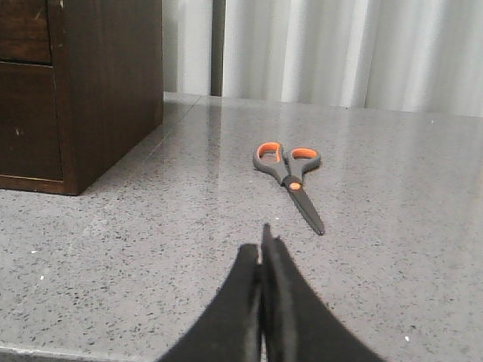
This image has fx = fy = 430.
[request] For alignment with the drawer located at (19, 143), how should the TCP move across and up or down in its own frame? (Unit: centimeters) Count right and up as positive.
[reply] (-20.4, -4.6)
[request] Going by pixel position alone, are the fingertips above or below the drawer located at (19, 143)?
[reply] below
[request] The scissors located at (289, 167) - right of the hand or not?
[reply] yep
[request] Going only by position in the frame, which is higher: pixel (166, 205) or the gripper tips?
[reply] pixel (166, 205)
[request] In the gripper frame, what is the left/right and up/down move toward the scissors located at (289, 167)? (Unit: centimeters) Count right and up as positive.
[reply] (3.0, -10.4)
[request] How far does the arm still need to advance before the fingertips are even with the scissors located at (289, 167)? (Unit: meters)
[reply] 0.340
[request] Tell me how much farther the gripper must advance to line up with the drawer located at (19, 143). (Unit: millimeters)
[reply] 245
